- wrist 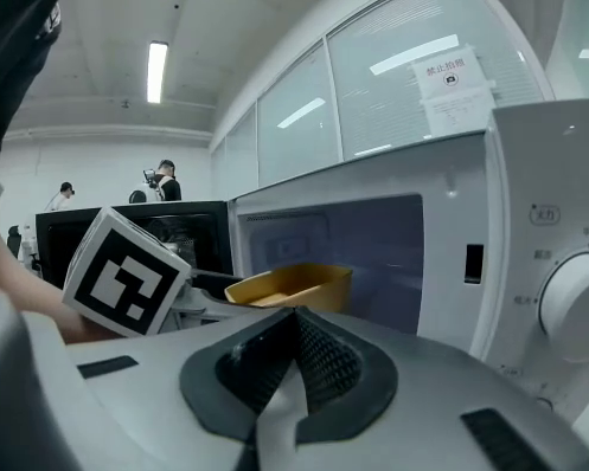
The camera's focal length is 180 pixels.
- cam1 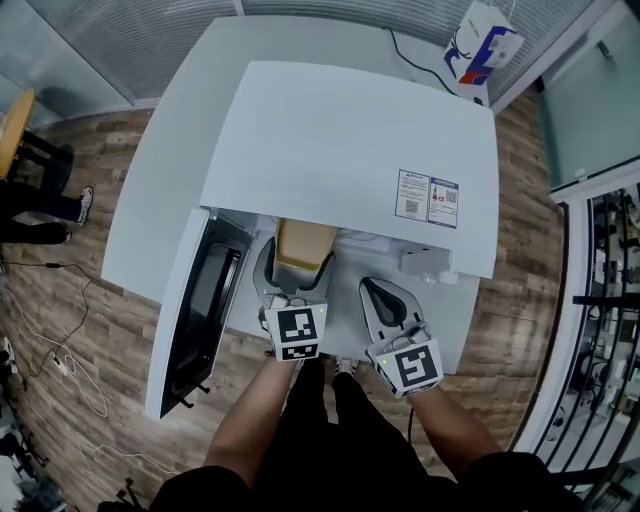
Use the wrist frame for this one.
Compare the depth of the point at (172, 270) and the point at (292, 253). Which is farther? the point at (292, 253)
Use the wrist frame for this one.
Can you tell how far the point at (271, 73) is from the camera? 1.44 m
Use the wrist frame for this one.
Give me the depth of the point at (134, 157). 2.52 m
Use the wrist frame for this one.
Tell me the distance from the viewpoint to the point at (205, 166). 3.36 m
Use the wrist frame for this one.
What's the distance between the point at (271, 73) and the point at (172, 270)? 2.17 m
